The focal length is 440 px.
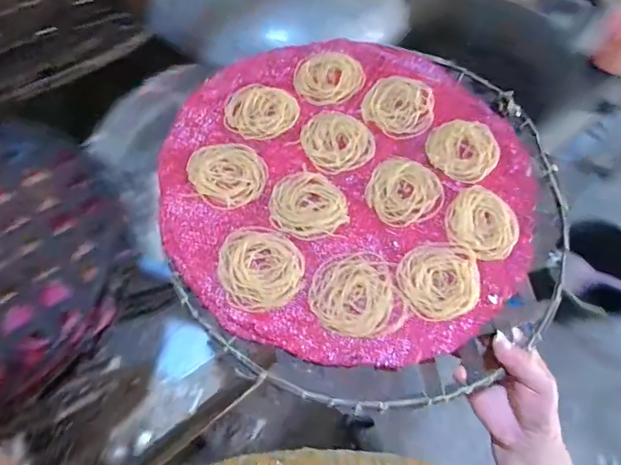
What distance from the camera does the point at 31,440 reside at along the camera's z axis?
0.61 meters

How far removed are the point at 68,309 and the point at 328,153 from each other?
30.6 cm

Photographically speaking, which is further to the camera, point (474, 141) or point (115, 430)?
point (115, 430)

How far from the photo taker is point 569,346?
5.283 feet

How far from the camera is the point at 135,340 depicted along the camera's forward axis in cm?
68.9

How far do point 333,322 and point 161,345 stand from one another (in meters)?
0.42

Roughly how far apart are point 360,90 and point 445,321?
0.842 feet

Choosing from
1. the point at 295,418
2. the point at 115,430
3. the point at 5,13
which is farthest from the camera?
the point at 295,418

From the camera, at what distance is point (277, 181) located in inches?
16.40

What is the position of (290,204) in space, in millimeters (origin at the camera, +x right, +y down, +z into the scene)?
(-18, -26, 405)

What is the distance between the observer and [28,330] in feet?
1.42

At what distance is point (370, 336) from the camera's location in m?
0.35

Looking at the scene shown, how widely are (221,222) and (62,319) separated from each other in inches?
7.79

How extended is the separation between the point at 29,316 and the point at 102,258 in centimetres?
8.7

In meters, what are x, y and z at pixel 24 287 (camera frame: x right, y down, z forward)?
(-0.299, 0.058, 0.460)

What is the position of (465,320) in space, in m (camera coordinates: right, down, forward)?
(0.128, 0.073, 0.364)

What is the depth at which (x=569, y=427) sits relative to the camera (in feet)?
5.33

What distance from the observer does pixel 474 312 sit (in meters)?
0.37

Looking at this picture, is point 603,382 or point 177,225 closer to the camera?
point 177,225

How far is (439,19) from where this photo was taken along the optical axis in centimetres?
104.2

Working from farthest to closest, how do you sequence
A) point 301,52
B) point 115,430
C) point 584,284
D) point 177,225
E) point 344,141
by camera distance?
point 584,284 → point 115,430 → point 301,52 → point 344,141 → point 177,225

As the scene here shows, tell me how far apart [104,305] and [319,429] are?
3.215ft

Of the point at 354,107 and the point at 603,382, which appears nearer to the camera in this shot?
the point at 354,107
